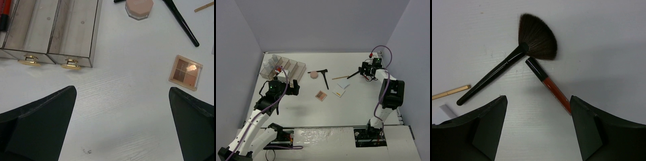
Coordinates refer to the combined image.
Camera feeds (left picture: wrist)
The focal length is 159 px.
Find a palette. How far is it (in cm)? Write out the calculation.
Pixel: (186, 72)
Opposite edges: (172, 68), (199, 77)
Size in pixels = √((199 − 172)² + (77 − 68)²) = 28 px
Actual size ≈ 6.9 cm
Depth = focal length × actual size ÷ size in pixels = 159 × 6.9 ÷ 28 = 39.2 cm
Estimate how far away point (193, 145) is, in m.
0.096
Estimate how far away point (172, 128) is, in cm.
34.1
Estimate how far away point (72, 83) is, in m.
0.343
